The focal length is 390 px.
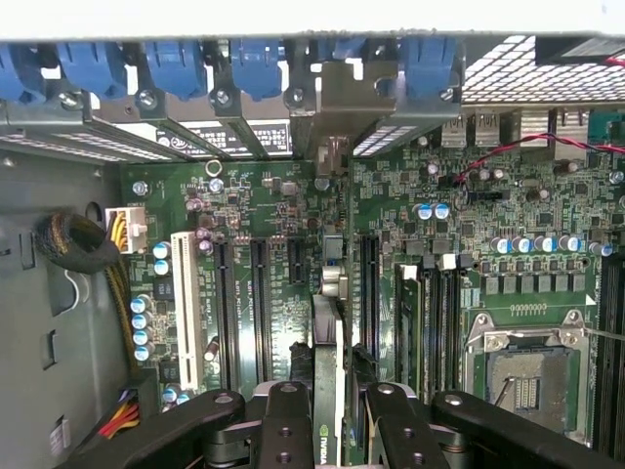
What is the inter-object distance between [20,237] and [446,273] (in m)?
0.20

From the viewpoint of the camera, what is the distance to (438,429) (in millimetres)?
93

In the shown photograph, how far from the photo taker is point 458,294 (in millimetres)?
221

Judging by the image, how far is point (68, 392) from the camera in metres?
0.17

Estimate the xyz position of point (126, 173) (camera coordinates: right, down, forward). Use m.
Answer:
(-0.102, -0.036, 0.210)

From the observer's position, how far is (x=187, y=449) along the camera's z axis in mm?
86

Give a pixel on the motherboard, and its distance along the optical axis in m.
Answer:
(264, 284), 0.217 m

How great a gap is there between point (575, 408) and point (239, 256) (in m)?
0.22

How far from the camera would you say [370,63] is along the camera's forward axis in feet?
0.33

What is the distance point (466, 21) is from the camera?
0.06 m

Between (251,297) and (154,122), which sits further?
(251,297)

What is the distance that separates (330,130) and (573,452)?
108 mm

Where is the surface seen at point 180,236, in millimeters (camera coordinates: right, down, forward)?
(-69, -1, 201)

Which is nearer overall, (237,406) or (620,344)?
(237,406)

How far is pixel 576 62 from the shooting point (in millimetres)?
88

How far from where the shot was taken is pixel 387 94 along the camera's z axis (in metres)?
0.10

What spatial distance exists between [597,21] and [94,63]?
102 millimetres

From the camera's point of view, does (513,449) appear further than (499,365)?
No

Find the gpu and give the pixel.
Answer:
[328,342]
